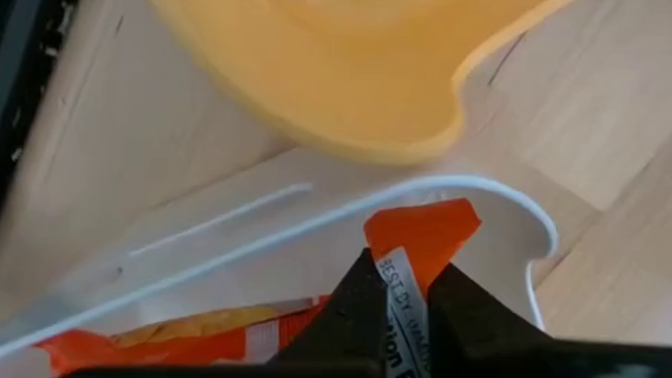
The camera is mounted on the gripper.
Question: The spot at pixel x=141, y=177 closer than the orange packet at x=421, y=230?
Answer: No.

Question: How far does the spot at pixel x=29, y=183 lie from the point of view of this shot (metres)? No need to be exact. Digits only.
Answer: 0.17

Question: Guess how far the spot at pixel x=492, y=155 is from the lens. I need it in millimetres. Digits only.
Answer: 161

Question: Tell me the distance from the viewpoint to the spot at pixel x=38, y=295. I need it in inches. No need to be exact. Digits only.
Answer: 7

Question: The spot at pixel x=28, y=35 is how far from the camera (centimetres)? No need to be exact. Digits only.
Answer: 15

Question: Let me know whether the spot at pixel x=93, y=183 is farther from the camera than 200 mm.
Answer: No.

